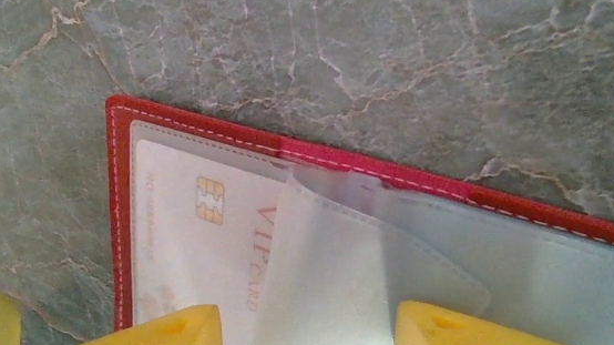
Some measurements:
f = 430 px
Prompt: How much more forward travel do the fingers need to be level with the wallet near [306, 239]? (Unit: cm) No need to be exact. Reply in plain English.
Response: 1 cm from the fingertips.

